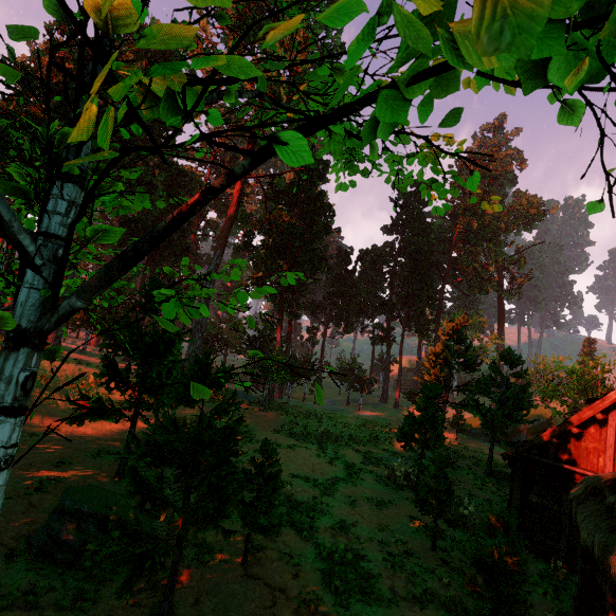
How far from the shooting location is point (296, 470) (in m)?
18.9

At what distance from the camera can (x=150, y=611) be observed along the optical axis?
26.1ft

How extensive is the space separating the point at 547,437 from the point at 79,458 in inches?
802

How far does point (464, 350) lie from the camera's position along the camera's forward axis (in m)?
27.9

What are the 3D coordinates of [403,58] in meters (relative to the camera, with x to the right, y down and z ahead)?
(0.68, -1.74, 2.41)

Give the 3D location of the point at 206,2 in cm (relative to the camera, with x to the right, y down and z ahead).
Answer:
(-39, -118, 137)

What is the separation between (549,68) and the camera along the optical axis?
2295 millimetres

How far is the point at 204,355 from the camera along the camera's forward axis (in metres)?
8.01

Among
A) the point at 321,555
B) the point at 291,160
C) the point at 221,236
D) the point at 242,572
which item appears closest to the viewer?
the point at 291,160

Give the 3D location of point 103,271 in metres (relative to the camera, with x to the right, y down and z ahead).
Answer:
(-1.94, -0.34, 3.31)

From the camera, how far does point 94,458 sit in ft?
51.9

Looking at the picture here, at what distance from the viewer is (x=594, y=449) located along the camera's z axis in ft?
40.8

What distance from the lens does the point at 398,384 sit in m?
48.1

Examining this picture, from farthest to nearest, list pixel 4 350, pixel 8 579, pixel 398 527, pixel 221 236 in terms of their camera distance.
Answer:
pixel 221 236 → pixel 398 527 → pixel 8 579 → pixel 4 350

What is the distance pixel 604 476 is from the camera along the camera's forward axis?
874 cm

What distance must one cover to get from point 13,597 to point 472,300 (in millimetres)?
73185

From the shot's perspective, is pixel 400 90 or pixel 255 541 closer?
pixel 400 90

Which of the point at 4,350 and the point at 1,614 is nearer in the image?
the point at 4,350

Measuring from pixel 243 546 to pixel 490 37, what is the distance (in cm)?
1355

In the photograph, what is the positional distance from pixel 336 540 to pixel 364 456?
38.1 ft

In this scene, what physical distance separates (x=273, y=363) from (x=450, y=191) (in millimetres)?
24301

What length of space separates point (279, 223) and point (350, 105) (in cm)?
3587

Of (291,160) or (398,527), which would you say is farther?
(398,527)
